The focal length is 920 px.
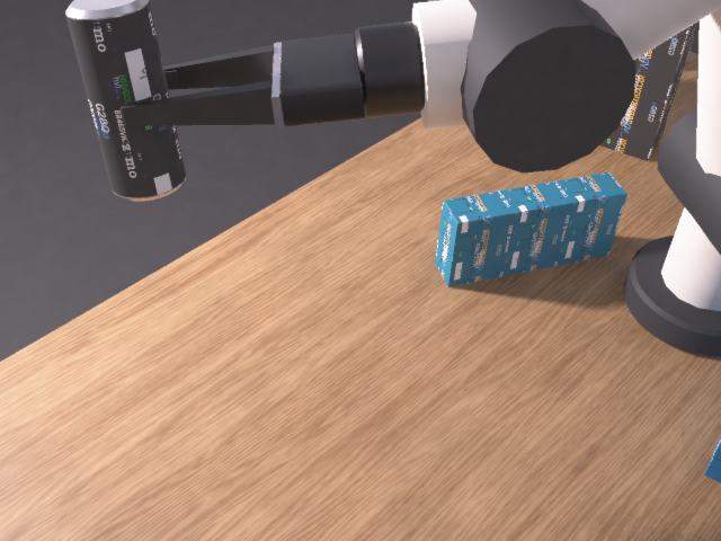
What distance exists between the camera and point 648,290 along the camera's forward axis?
887mm

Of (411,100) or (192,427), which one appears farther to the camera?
(192,427)

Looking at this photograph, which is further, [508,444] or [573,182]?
[573,182]

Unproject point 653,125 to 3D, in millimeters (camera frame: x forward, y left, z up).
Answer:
(1069, -341, 168)

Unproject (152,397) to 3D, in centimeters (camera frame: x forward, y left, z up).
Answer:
(81.0, 18.3, -11.1)

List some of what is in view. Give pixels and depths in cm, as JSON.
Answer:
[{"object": "can", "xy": [118, 81], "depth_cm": 59.0}, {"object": "box", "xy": [527, 228], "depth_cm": 90.5}]

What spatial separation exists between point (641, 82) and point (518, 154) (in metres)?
0.508

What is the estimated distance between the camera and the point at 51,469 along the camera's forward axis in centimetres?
75.2

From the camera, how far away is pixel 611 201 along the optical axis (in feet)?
3.005

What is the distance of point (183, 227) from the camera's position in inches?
74.82

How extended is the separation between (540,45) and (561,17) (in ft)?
0.074

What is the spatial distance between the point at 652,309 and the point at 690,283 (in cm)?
4.1

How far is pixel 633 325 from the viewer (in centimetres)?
90.0

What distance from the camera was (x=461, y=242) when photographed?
890 millimetres

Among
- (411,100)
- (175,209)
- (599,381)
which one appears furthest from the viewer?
(175,209)

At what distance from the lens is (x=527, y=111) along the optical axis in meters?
0.583

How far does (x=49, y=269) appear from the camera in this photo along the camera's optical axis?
5.876 ft

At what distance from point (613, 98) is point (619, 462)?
1.104 ft
